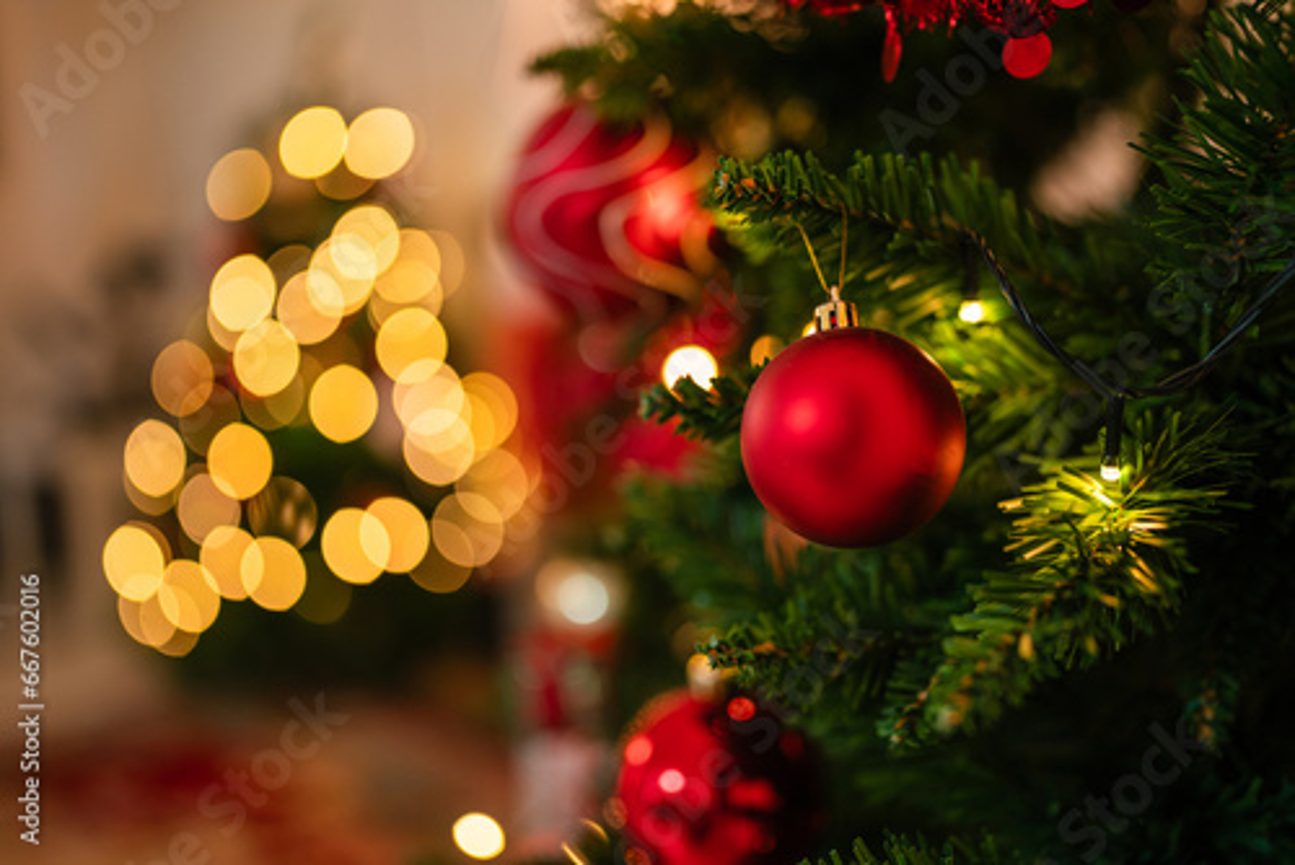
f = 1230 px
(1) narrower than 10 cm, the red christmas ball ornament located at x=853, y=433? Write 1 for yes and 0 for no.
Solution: 1
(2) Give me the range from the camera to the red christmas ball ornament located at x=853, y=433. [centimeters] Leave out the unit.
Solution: 31
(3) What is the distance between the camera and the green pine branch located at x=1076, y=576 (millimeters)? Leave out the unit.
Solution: 310
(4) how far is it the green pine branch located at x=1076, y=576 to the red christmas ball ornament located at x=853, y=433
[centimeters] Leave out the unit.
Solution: 7
